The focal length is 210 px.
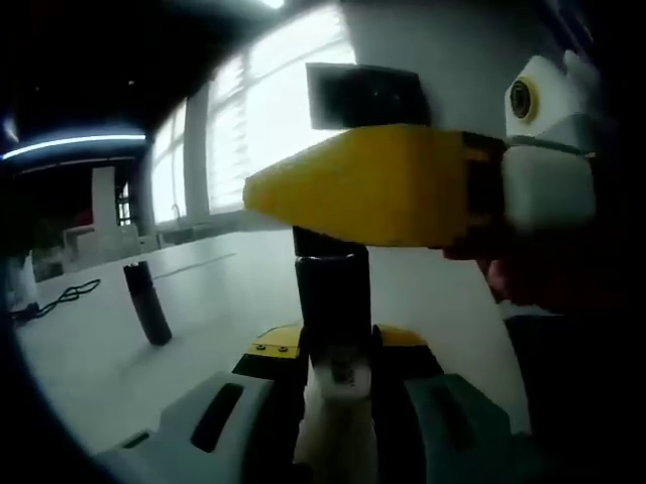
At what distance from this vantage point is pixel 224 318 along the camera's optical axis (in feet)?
0.671

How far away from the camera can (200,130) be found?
2.007 meters

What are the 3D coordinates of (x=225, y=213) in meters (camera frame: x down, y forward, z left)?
(-0.185, 1.919, 1.011)

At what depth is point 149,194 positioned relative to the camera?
307.0cm

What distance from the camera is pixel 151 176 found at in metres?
2.947

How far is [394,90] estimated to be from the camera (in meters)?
0.867

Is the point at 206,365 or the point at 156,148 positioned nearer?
the point at 206,365

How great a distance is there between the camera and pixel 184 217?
93.23 inches

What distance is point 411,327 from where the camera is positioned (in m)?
0.159

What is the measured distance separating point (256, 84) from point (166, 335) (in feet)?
6.866

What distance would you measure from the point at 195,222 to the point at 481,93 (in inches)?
116.68

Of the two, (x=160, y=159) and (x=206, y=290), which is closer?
(x=206, y=290)

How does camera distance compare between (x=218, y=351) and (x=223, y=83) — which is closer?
(x=218, y=351)

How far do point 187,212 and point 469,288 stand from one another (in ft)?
9.585

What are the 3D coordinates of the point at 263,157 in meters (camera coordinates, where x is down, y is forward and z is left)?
(-0.602, 1.600, 0.523)

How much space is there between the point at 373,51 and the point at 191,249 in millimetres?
1563

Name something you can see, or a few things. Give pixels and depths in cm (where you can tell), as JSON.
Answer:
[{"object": "bottle", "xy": [331, 292], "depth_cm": 8.8}, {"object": "table", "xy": [101, 363]}]

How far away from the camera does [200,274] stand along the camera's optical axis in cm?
38.3
